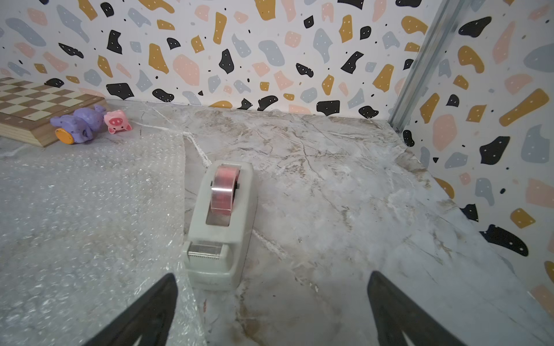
How far apart are the fingertips and the white tape dispenser at (222, 222)? Answer: 0.101 m.
